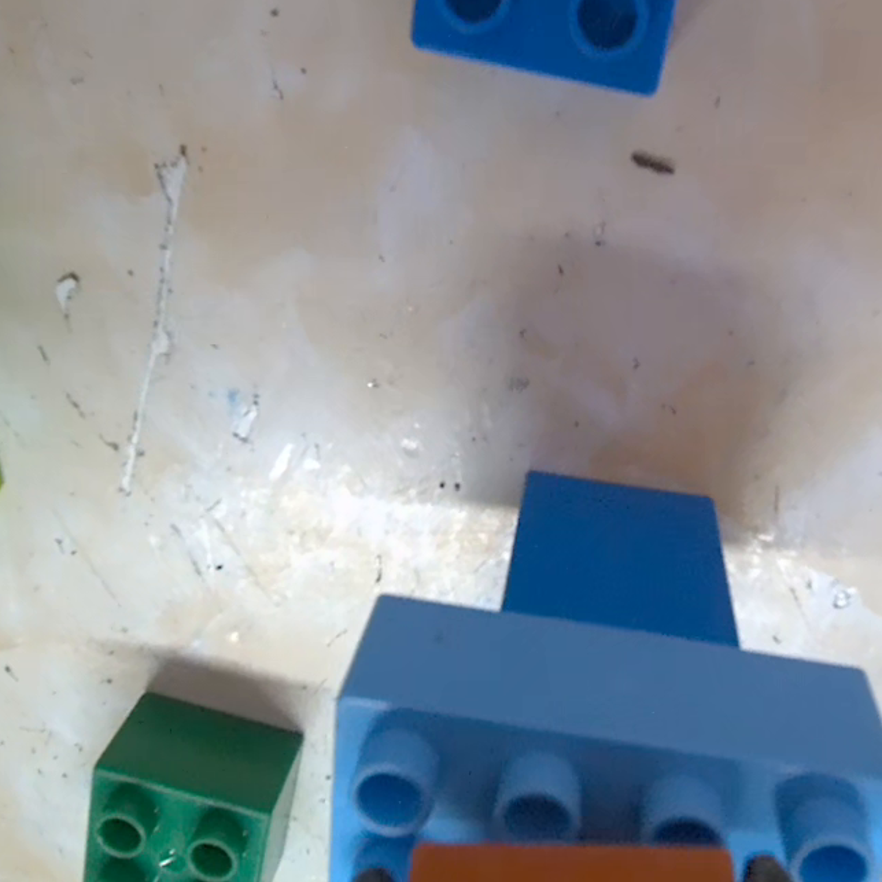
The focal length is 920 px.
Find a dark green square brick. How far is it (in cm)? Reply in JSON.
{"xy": [191, 772], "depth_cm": 16.3}
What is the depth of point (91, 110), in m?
0.14
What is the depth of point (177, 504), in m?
0.16
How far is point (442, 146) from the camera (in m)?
0.14
